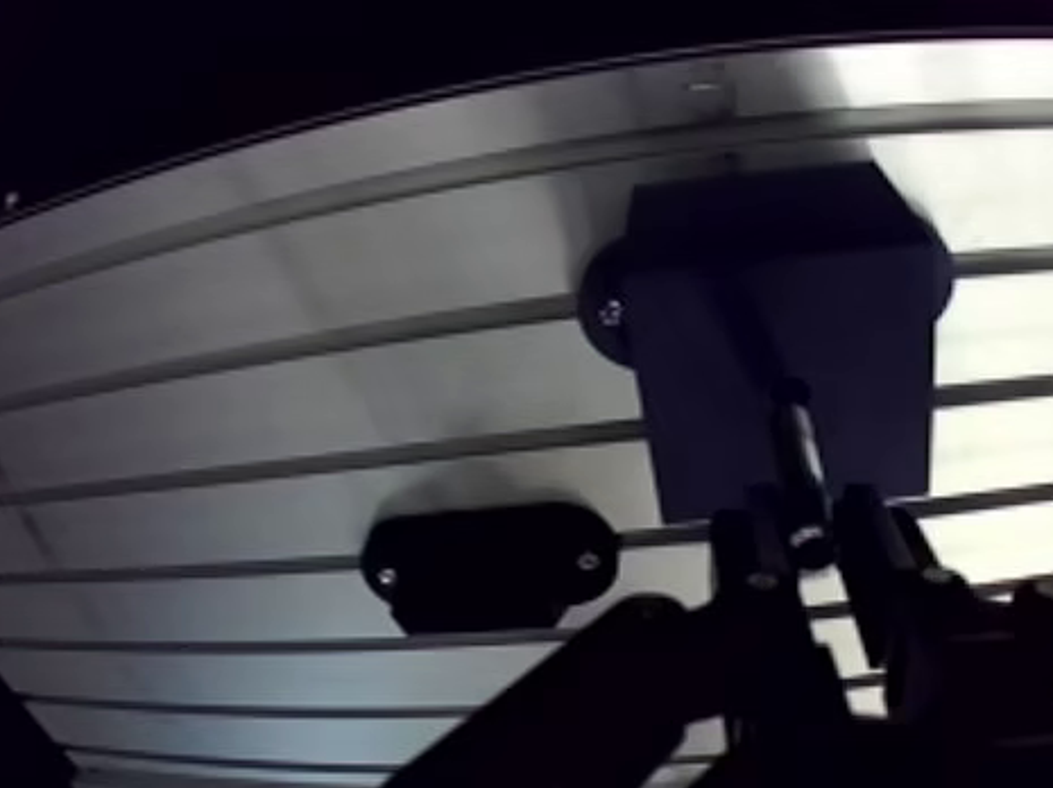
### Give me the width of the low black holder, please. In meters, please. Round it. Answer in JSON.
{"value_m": 0.05}

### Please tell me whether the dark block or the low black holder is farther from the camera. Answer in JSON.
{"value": "low black holder"}

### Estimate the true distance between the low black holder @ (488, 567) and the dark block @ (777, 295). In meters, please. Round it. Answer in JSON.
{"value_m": 0.17}

